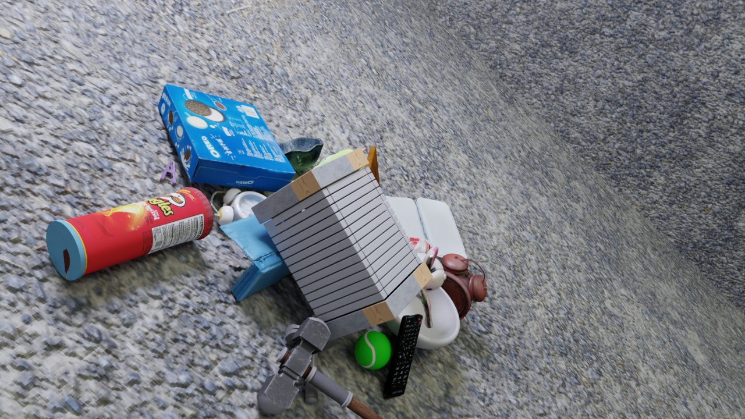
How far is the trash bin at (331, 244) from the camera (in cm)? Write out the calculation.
Opposite edges: (313, 168), (385, 322)
Real span across the view: about 27.4 cm
Span in pixels = sqrt((385 - 313)^2 + (322 - 168)^2) = 170 px
Focal length: about 530 px
Depth = focal length * real span / span in pixels = 530 * 27.4 / 170 = 85.4 cm
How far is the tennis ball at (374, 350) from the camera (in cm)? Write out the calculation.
Opposite edges: (372, 330), (372, 370)
Real span across the view: about 6.8 cm
Span in pixels = 370 - 330 = 40 px
Depth = focal length * real span / span in pixels = 530 * 6.8 / 40 = 90.1 cm
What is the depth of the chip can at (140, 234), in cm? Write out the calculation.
Opposite edges: (48, 254), (212, 213)
Real span across the view: about 24.5 cm
Span in pixels = sqrt((212 - 48)^2 + (254 - 213)^2) = 169 px
Depth = focal length * real span / span in pixels = 530 * 24.5 / 169 = 76.8 cm
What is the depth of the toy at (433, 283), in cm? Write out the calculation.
Opposite edges: (416, 237), (432, 327)
Real span across the view: about 17.0 cm
Span in pixels = sqrt((432 - 416)^2 + (327 - 237)^2) = 91 px
Depth = focal length * real span / span in pixels = 530 * 17.0 / 91 = 99.0 cm
